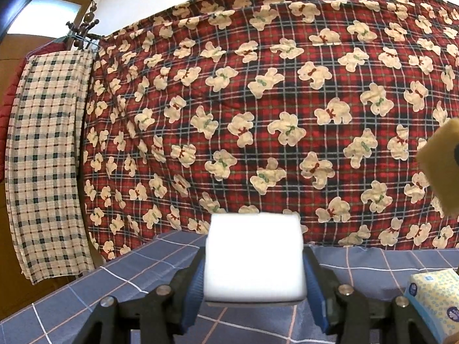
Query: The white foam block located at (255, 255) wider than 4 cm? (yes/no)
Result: yes
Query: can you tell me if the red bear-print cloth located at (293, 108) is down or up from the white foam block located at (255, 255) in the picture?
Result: up
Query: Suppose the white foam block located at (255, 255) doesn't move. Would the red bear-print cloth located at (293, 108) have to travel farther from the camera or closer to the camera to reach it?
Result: closer
